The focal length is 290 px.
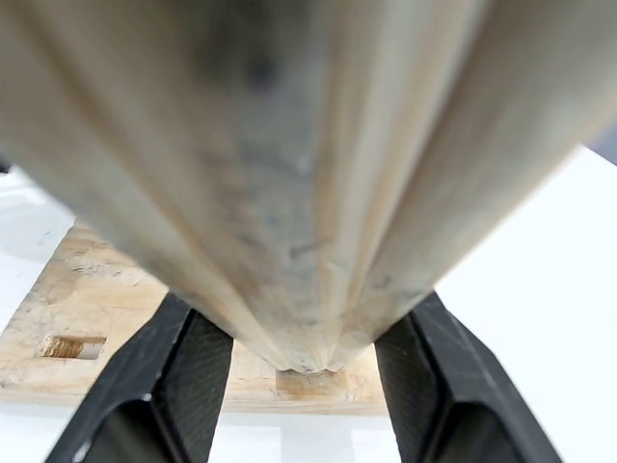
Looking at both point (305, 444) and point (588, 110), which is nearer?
point (588, 110)

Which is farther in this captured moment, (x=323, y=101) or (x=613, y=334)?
(x=613, y=334)

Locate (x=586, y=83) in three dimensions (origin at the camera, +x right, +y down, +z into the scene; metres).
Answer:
(0.037, -0.022, 0.038)

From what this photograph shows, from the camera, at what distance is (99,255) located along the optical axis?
5.98 inches

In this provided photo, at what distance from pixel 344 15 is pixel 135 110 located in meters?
0.03

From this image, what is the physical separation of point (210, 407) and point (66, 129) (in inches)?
2.51

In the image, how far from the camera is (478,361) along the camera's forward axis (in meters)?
0.06

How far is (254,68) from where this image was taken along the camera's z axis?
0.121ft

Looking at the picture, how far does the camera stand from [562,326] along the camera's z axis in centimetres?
17.2

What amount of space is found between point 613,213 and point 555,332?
121 millimetres

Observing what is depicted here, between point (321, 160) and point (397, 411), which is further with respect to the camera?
point (397, 411)

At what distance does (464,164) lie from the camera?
1.78 inches

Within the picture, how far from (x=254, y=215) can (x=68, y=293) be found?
0.446ft

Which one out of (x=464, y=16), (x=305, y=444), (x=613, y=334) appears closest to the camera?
(x=464, y=16)

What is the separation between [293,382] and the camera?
11.5cm

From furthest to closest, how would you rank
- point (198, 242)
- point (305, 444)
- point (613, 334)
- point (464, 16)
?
1. point (613, 334)
2. point (305, 444)
3. point (198, 242)
4. point (464, 16)

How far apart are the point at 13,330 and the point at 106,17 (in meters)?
0.15

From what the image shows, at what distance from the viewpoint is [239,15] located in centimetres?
3.5

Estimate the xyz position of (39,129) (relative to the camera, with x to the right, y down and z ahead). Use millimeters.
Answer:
(-39, -17, 42)

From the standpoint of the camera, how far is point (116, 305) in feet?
0.45

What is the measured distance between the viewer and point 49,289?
0.14 metres

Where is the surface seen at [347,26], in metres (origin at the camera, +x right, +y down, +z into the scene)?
(0.005, -0.026, 0.034)

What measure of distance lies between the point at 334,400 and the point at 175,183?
0.330 ft
